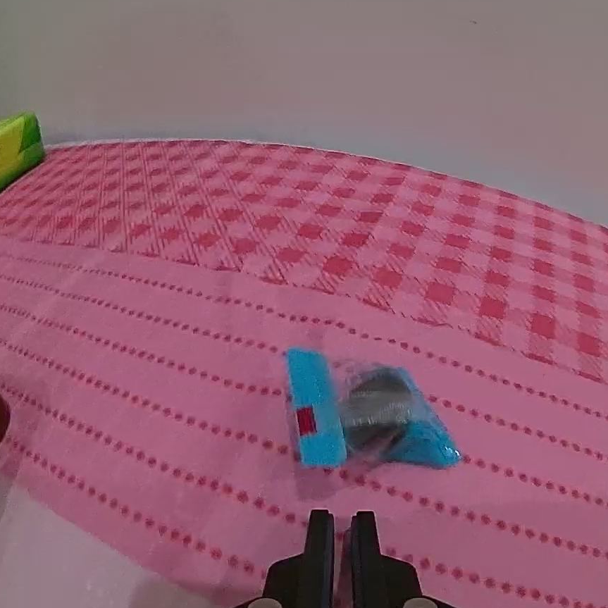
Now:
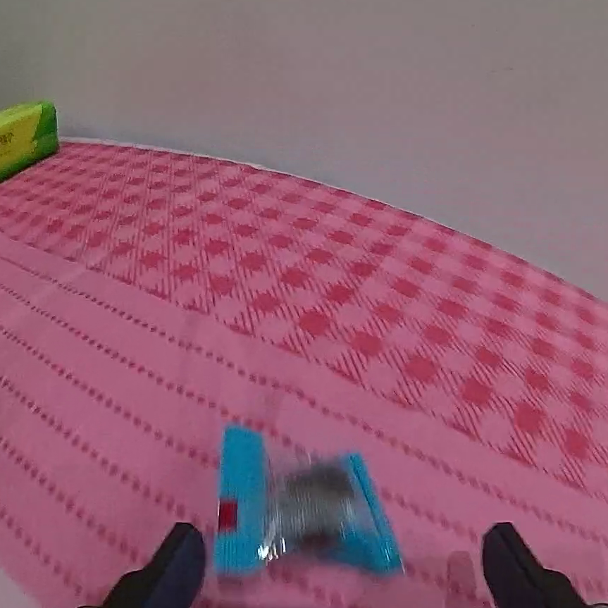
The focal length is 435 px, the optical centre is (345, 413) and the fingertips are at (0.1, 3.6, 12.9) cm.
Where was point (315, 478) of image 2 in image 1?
[376, 383]
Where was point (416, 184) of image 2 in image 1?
[397, 133]
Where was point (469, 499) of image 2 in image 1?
[505, 396]
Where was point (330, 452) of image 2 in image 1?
[378, 367]
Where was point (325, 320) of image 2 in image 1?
[347, 263]
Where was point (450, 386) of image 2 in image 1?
[469, 305]
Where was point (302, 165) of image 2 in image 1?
[291, 134]
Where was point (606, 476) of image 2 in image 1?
out of view
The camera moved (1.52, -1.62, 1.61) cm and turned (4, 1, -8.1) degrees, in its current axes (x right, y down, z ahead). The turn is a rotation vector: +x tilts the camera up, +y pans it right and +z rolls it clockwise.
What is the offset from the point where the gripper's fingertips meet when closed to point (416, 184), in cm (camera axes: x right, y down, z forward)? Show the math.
Same point in image 1: (397, 133)
Lens distortion: too large to triangulate
Depth ≈ 25.9 cm
Right of the camera ≈ 4.7 cm
Down from the camera ≈ -15.3 cm
From the fingertips = (right, down, depth) - fingertips = (4.7, -15.3, 25.9) - (0.1, 3.6, 12.9) = (4.6, -18.9, 13.0) cm
If I closed now, would that point be between the fingertips? no
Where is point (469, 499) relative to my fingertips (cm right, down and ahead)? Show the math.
Same point in image 1: (505, 396)
Lens distortion: small
Corrected for the turn = (505, 396) rotated by (-4, -1, 8.1) degrees = (495, 448)
Shift in y = 448 - 499 = -51 px
Pixels from centre = 448 - 413 = 35 px
Depth = (focal length × move down - pixels from centre × move ahead) / shift = (435 × (-1.62) - 35 × 1.61) / (-51) = (-704.7 - 56.35) / (-51) = -761.05 / (-51) = 14.9 cm
Right of the camera ≈ 4.4 cm
Down from the camera ≈ 3.1 cm
From the fingertips = (right, down, depth) - fingertips = (4.4, 3.1, 14.9) - (0.1, 3.6, 12.9) = (4.3, -0.5, 2.0) cm
If I closed now, would that point be between the fingertips? no
